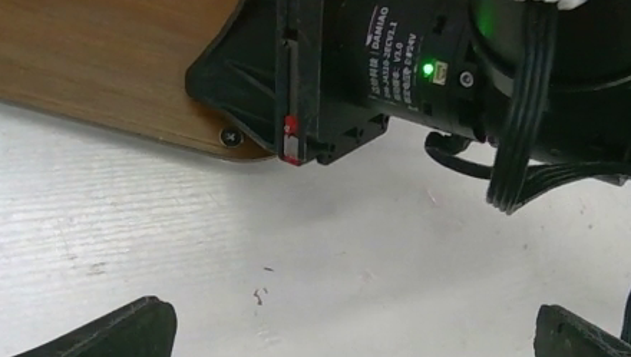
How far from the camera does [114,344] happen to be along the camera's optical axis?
4.63 inches

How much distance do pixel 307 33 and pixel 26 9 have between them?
16.6 cm

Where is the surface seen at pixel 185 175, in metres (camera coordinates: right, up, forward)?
(-0.069, 0.001, 0.343)

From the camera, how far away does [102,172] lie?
33.4cm

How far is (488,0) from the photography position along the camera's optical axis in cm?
14.8

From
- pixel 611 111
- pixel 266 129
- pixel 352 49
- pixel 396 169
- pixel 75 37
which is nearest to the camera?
pixel 611 111

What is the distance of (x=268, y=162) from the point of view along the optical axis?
1.159ft

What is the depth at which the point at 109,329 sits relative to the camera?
0.12 m

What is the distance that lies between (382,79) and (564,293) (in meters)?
0.23

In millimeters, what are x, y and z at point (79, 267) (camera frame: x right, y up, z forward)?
(-119, -46, 322)

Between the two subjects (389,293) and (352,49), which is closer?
(352,49)

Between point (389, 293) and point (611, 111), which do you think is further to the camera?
point (389, 293)

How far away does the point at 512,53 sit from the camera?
15.8 centimetres

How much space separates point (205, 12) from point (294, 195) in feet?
0.35

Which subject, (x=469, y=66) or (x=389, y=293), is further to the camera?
(x=389, y=293)

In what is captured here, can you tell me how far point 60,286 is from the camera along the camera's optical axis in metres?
0.32

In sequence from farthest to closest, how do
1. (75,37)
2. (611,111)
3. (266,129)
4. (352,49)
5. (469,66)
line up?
1. (75,37)
2. (266,129)
3. (352,49)
4. (469,66)
5. (611,111)

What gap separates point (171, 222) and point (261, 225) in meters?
0.05

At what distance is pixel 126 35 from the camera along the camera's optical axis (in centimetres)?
32.3

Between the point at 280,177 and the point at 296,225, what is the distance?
2.9 centimetres

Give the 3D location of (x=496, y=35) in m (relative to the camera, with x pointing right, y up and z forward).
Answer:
(0.046, 0.036, 0.156)

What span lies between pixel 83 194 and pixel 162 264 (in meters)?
0.05

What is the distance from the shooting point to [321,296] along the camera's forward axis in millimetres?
345
